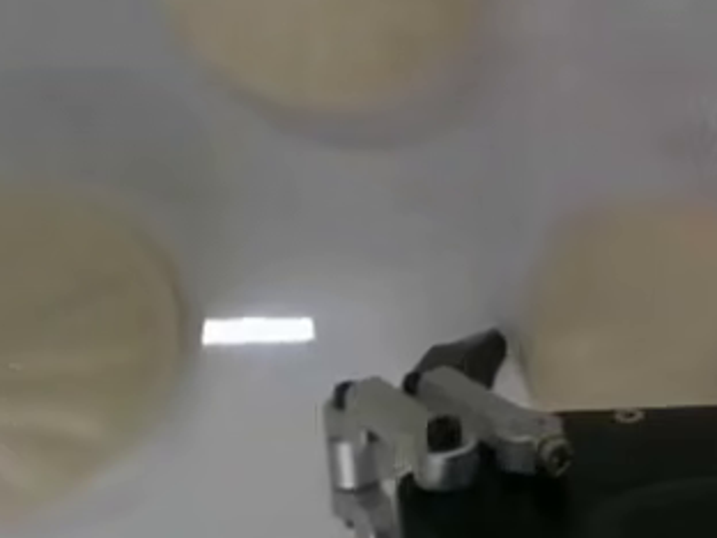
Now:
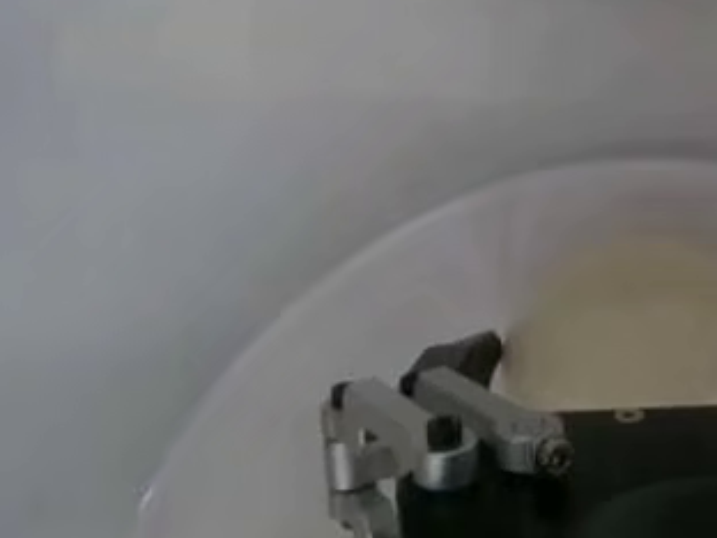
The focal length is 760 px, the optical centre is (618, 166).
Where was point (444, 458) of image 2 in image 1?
on the gripper
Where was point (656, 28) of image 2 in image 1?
out of view
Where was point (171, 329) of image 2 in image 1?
out of view
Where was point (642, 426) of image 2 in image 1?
on the gripper
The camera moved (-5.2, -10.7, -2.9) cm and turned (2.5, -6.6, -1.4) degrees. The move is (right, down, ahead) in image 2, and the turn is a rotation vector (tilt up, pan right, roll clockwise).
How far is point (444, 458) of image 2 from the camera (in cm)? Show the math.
Same point in image 1: it moves with the camera, so can't triangulate
Estimated depth ≈ 14.1 cm
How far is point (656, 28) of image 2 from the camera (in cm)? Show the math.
Same point in image 1: out of view, so can't triangulate
Estimated depth ≈ 25.8 cm
